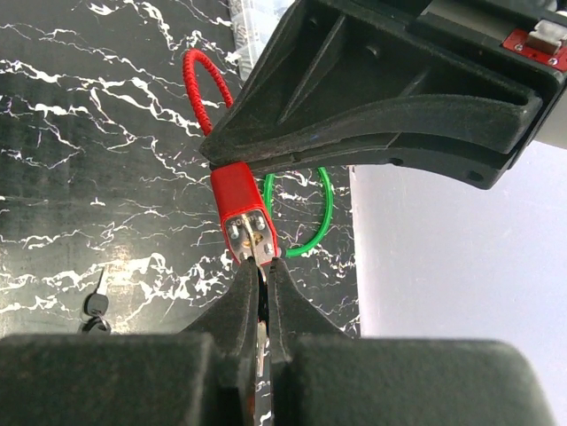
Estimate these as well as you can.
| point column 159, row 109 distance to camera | 0.484 m |
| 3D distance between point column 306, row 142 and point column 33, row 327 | 0.336 m |
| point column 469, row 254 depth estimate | 0.727 m |
